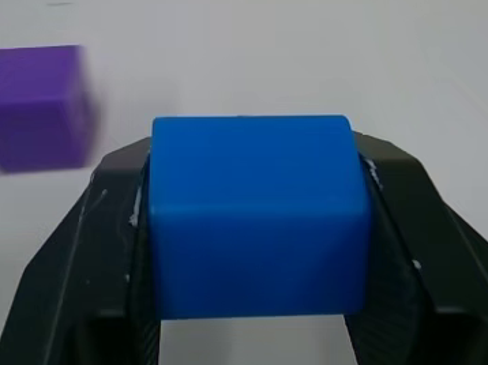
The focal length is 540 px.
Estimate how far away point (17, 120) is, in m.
0.15
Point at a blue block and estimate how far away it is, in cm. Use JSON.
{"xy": [252, 210], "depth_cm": 6.7}
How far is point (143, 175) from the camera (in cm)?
7.4
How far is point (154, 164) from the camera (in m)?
0.07
